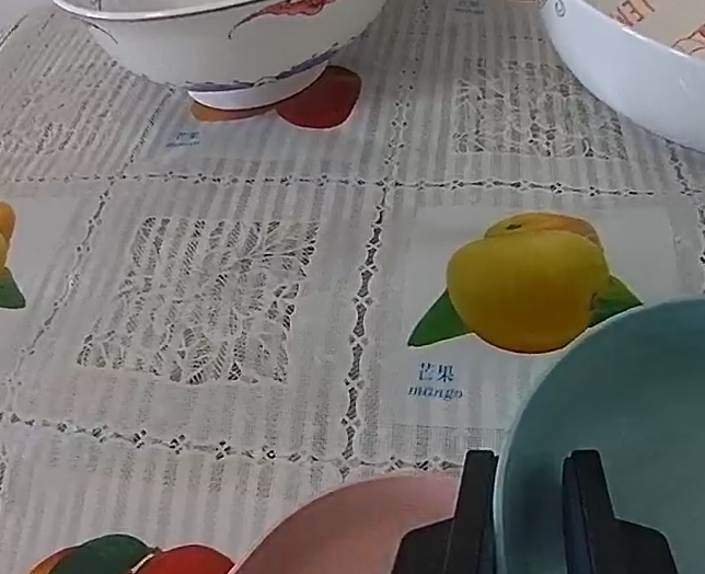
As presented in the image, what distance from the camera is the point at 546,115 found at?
289 millimetres

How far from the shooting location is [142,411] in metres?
0.217

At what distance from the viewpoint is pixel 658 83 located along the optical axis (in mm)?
219

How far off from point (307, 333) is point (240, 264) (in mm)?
42

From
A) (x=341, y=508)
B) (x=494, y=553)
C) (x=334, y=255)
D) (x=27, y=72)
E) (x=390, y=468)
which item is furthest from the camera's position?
(x=27, y=72)

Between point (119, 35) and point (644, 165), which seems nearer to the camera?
point (119, 35)

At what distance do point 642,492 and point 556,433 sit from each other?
0.025 metres

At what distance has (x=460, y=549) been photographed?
0.291 feet

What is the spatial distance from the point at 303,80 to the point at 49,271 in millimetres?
146

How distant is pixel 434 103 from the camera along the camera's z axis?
0.299 m

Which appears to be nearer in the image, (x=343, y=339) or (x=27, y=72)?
(x=343, y=339)

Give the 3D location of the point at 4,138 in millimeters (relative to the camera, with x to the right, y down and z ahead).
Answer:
(-191, -77, 323)

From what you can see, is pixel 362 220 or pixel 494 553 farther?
pixel 362 220

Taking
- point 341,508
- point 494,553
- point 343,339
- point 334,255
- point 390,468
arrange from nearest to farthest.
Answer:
point 494,553
point 341,508
point 390,468
point 343,339
point 334,255

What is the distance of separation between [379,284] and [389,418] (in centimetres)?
5.1

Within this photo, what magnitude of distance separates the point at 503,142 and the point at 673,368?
16.7cm

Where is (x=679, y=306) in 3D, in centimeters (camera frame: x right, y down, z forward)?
(6.7, 0.4, 12.8)

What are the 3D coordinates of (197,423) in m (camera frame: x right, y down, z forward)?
(-0.052, 0.043, 0.213)

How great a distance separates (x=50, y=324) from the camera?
0.244 m

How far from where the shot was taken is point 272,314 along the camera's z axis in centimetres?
23.4

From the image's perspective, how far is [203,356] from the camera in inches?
8.96

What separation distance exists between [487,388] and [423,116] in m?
0.138

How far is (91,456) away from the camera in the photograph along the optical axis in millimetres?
210
